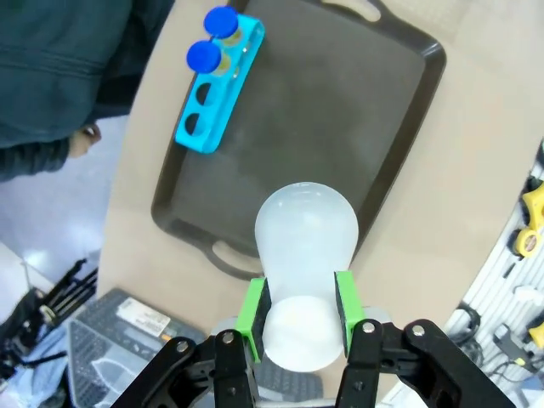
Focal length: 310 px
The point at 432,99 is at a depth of 333 mm.
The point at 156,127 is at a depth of 414 mm.
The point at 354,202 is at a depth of 409 mm.
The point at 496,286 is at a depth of 560 mm.
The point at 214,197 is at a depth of 431 mm.
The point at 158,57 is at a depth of 384 mm.
